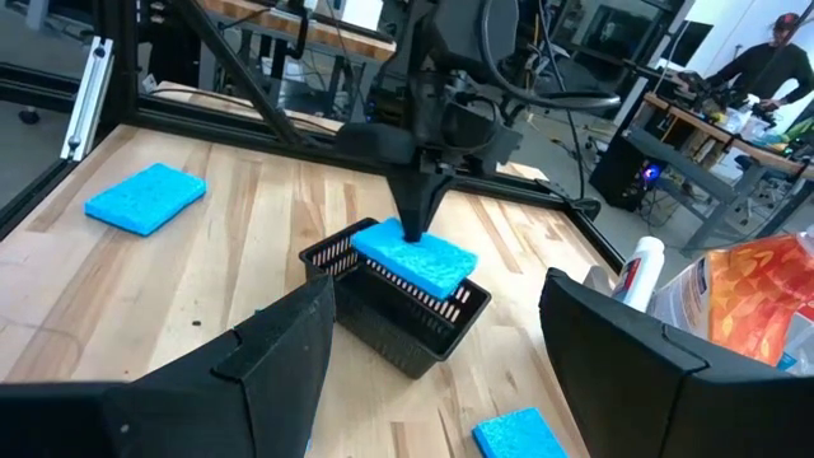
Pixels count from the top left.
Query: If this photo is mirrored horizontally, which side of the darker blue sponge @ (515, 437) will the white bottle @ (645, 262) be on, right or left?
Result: Left
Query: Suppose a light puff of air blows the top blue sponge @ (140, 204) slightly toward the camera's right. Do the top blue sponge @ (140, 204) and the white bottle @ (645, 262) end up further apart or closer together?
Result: Closer together
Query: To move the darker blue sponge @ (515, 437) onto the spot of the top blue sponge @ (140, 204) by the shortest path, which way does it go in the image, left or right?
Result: Left
